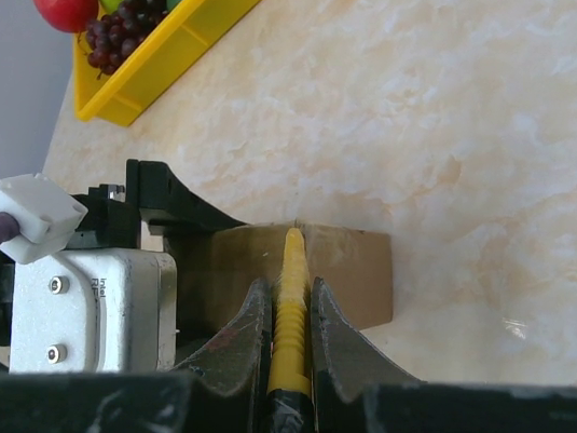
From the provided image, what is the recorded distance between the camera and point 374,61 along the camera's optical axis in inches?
13.79

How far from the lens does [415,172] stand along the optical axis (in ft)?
0.986

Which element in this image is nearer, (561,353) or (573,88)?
(561,353)

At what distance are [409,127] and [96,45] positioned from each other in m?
0.423

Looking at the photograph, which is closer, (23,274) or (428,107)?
(23,274)

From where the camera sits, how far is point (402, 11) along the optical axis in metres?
0.346

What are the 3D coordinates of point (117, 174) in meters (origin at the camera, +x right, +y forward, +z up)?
(-0.223, 0.561, 0.054)

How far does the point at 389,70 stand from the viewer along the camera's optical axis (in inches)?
13.32

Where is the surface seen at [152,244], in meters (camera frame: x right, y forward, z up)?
(-0.145, 0.459, -0.030)

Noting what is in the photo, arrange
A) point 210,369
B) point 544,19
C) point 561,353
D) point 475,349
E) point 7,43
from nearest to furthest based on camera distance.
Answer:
point 210,369, point 561,353, point 475,349, point 544,19, point 7,43

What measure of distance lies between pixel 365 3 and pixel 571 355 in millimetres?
317

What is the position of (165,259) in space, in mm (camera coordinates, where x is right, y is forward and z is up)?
(-41, 142, -14)

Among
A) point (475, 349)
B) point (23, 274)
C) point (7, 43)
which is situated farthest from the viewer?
point (7, 43)

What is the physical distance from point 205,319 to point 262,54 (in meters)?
0.301

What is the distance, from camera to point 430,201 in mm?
287

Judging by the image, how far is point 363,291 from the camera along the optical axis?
0.842 ft

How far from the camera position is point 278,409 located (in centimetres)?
8.0

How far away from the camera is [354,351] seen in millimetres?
85

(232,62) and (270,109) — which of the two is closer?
(270,109)

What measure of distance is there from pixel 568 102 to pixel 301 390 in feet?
0.845

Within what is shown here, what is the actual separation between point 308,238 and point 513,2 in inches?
8.94

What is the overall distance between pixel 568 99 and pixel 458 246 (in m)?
0.110

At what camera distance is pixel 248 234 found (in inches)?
9.04
